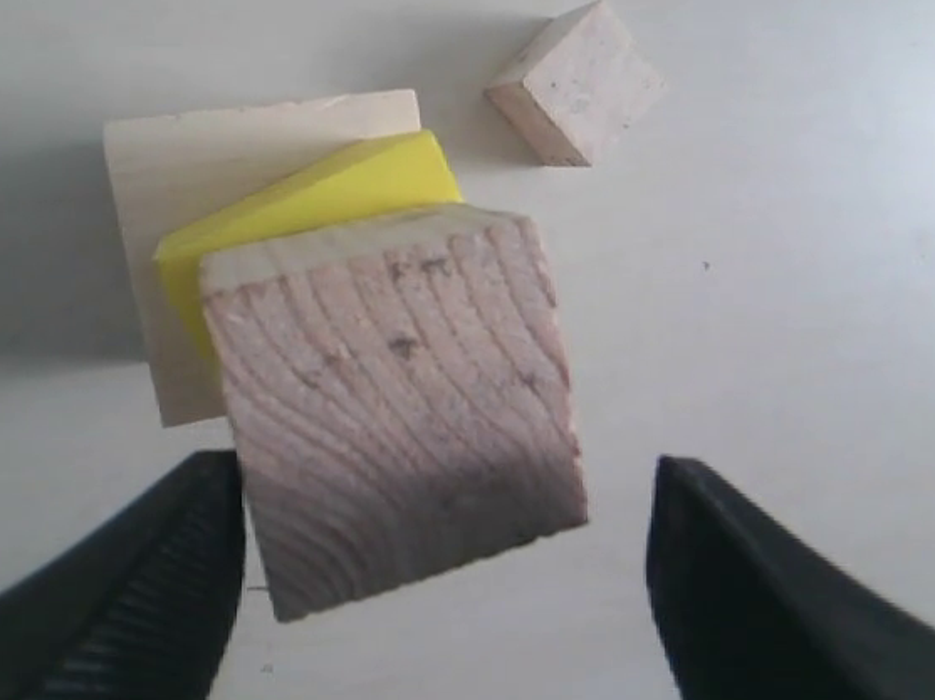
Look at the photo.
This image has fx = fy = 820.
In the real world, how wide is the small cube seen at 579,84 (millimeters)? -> 51 mm
